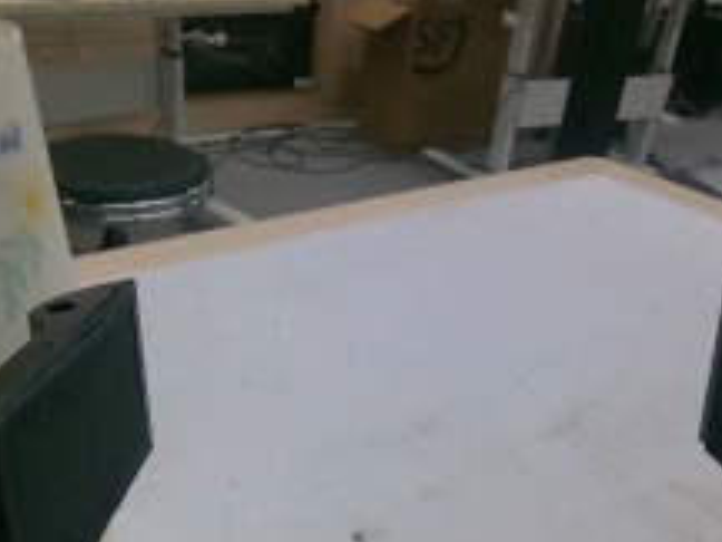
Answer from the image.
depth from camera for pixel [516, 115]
Looks like 2366mm.
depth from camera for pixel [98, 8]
Looks like 1346mm.
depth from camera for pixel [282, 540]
Looks like 271mm.
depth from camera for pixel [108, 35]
Looks like 1926mm.
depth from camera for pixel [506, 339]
Looks like 419mm.
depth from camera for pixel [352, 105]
Looks like 3153mm.
